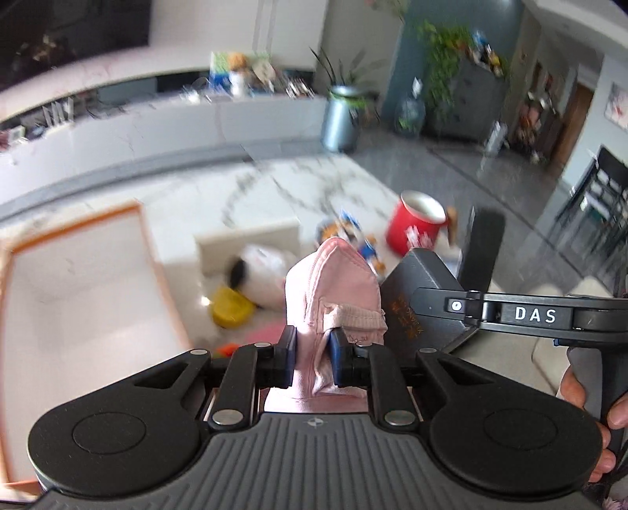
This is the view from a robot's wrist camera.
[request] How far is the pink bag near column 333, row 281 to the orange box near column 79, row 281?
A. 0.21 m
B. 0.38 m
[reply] B
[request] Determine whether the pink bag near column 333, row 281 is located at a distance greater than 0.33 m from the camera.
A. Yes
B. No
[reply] B
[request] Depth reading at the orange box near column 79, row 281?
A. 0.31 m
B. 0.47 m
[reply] A
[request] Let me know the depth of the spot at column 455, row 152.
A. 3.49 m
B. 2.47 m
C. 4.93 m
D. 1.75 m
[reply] B
